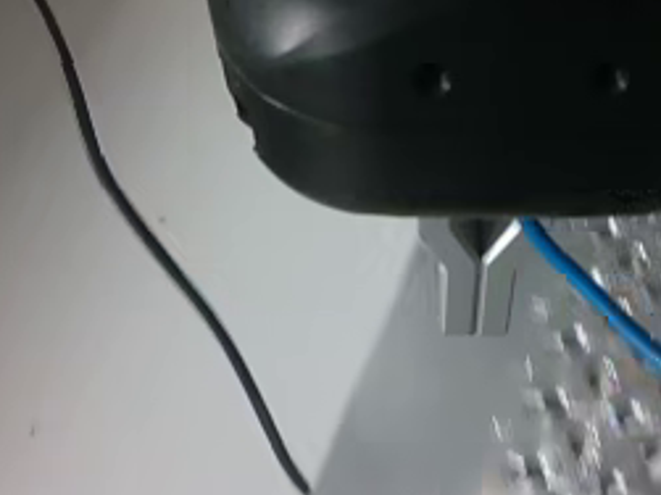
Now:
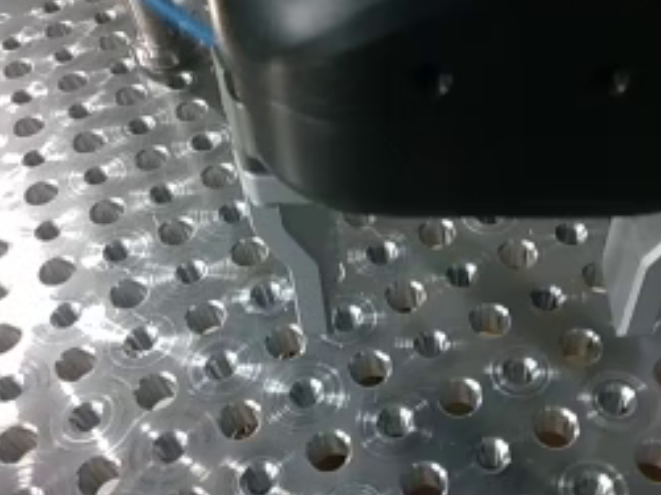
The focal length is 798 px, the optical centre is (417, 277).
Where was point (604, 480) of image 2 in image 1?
out of view
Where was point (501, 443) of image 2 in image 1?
out of view
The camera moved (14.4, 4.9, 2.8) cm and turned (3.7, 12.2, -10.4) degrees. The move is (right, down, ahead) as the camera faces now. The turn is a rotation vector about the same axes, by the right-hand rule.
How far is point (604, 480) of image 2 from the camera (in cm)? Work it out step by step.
In image 1: out of view, so can't triangulate
Depth by eye: about 15.2 cm
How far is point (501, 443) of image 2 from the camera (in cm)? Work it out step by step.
In image 1: out of view, so can't triangulate
Depth by eye: about 15.7 cm
